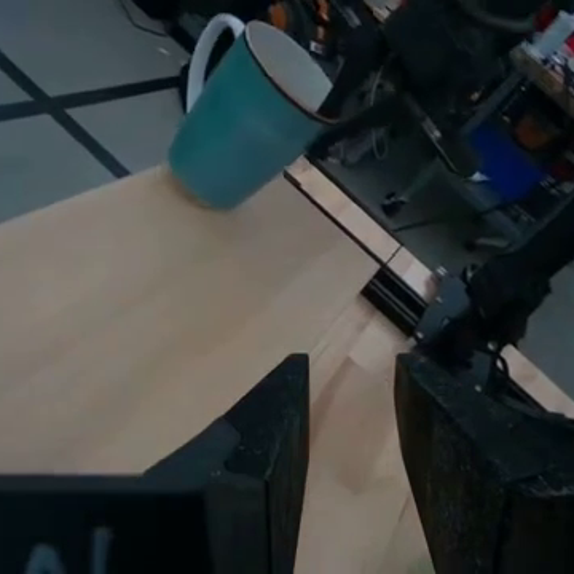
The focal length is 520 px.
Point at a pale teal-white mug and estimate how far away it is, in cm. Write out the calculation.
Pixel: (251, 125)
Opposite edges: (230, 208), (276, 29)
Size in the image = sqrt((276 - 230)^2 + (208 - 29)^2) = 185 px
True size: about 13.9 cm
Distance from the camera = focal length * true size / size in the image = 520 * 13.9 / 185 = 39.1 cm
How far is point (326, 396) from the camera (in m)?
0.58
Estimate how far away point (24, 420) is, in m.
0.25
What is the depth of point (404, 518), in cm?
52.7
